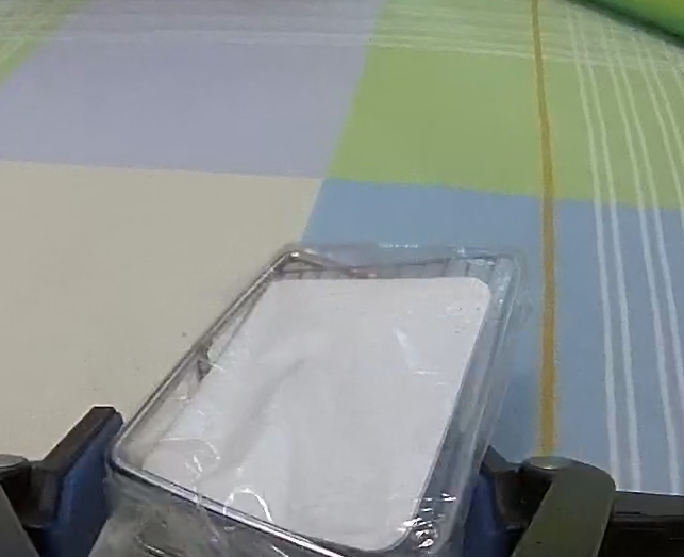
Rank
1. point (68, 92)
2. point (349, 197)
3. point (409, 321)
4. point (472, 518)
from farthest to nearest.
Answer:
point (68, 92), point (349, 197), point (409, 321), point (472, 518)

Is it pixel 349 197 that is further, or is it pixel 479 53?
pixel 479 53

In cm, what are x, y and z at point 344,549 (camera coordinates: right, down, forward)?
(0.1, 3.7, 10.7)

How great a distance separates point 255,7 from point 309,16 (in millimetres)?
27

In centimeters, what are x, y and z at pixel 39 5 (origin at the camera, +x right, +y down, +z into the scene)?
(-14.7, -13.3, 35.6)

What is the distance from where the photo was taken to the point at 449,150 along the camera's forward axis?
259mm

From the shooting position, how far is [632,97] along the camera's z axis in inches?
11.36

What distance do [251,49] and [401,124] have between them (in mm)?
81

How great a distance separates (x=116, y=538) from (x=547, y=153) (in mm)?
183

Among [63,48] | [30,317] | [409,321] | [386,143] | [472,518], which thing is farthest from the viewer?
[63,48]

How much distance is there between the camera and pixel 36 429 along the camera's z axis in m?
0.173

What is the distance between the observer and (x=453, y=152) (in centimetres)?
25.8

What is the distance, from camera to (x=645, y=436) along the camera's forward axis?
0.173 metres

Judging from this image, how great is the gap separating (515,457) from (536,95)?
0.163 m

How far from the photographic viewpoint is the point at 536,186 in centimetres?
24.4

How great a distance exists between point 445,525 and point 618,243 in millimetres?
142

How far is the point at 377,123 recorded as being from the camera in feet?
0.892

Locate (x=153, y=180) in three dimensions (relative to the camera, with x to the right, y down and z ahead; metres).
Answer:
(-0.059, -0.031, 0.247)

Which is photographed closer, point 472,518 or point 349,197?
point 472,518

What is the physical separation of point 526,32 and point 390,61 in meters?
0.068

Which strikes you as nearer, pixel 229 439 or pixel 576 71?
pixel 229 439

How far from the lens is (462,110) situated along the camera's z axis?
0.278 metres

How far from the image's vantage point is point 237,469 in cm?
12.0
